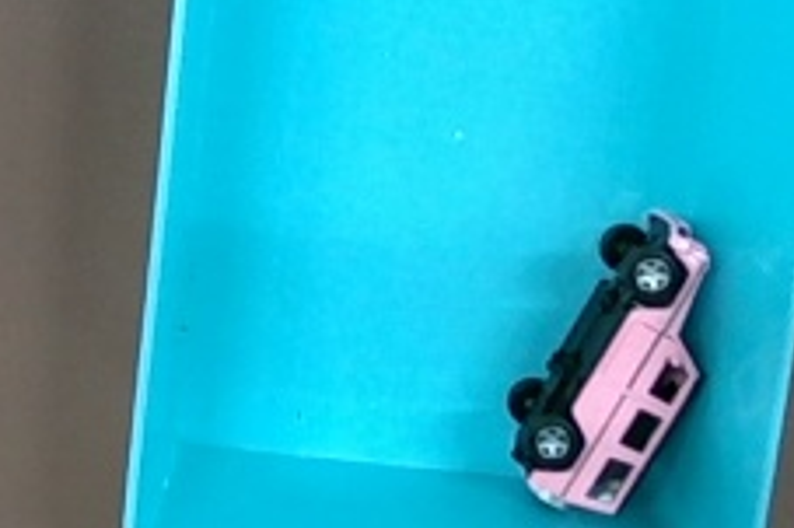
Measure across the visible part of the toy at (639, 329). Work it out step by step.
True size ~ 12.5 cm
Edges: (538, 496), (694, 239)
Size in pixels = sqrt((694 - 538)**2 + (496 - 239)**2) = 301 px
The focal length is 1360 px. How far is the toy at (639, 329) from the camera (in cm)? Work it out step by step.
Depth = focal length * true size / size in pixels = 1360 * 12.5 / 301 = 56.5 cm
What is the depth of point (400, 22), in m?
0.58
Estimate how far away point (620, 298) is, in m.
0.56
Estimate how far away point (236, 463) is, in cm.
59.4
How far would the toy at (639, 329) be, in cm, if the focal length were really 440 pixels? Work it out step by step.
Depth = focal length * true size / size in pixels = 440 * 12.5 / 301 = 18.3 cm
